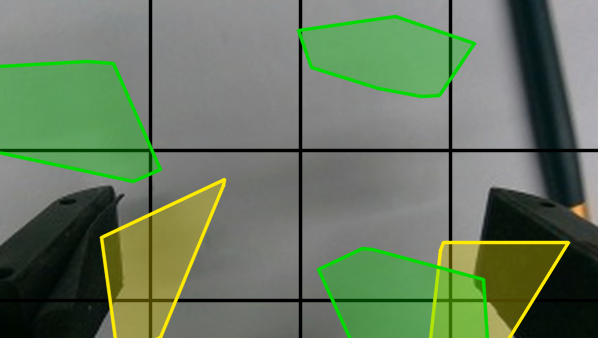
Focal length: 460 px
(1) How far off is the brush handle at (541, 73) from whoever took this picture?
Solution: 12.4 cm
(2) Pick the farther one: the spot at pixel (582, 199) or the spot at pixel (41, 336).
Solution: the spot at pixel (582, 199)
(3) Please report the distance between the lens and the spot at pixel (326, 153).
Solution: 12.0 cm
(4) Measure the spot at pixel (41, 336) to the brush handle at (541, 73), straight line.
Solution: 12.6 cm
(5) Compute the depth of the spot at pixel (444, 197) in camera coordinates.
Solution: 13.0 cm
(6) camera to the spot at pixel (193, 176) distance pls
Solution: 11.4 cm
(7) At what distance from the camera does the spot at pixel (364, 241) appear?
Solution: 12.8 cm
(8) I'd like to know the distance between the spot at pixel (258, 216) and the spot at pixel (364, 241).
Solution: 3.1 cm
